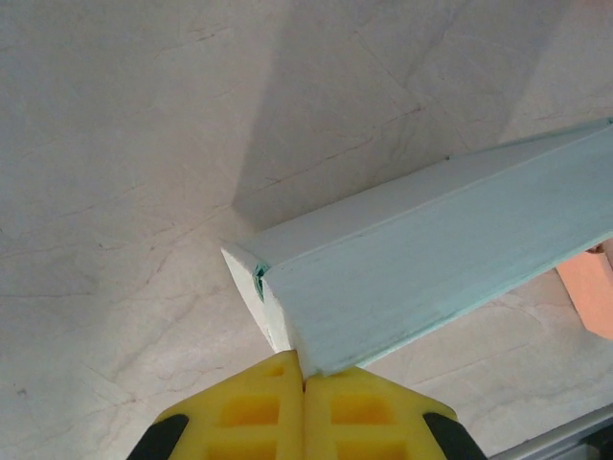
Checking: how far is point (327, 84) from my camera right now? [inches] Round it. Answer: 8 in.
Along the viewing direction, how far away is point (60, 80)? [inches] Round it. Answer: 7 in.
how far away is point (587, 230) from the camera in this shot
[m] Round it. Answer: 0.10 m.
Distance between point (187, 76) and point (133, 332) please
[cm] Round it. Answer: 14 cm.
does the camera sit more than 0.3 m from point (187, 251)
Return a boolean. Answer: False
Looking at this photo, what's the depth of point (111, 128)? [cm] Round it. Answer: 18 cm.
